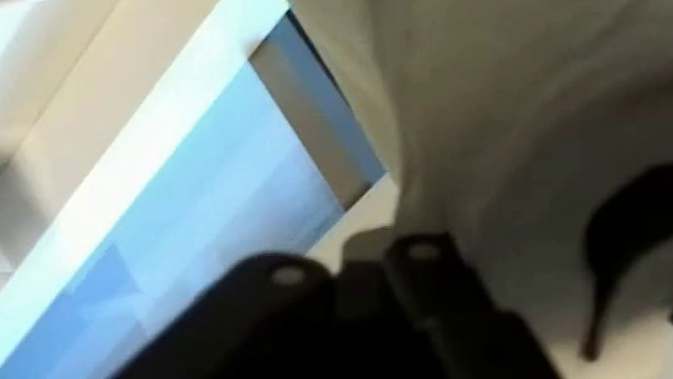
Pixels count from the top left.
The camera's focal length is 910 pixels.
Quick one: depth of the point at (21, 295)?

113.9 cm, roughly.

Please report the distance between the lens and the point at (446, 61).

Looks like 13.1 cm.

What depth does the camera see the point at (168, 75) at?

The point at (168, 75) sits about 90.5 cm away.

